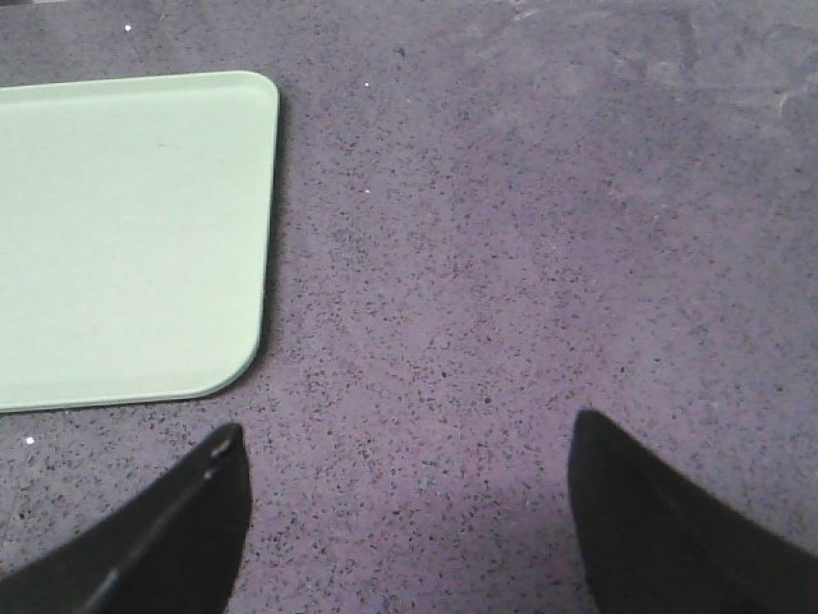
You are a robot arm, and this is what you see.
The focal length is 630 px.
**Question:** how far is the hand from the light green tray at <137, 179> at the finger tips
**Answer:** 37.9 centimeters

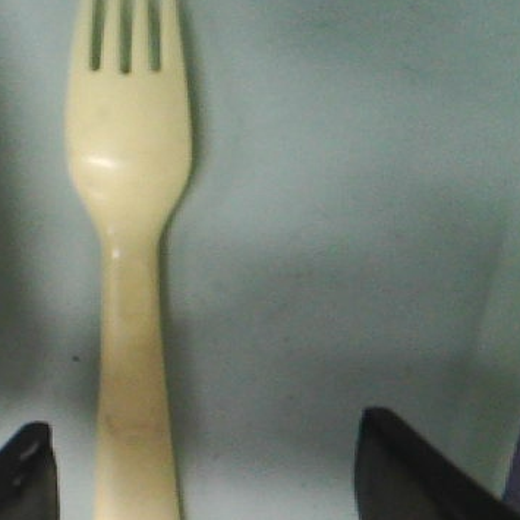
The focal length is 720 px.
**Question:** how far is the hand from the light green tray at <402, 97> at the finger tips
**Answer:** 9.3 centimeters

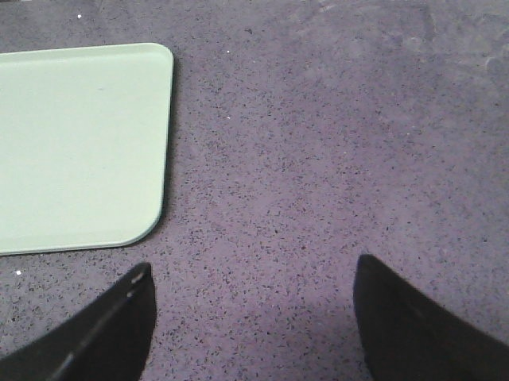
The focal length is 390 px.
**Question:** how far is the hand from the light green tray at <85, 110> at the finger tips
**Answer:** 38.0 centimeters

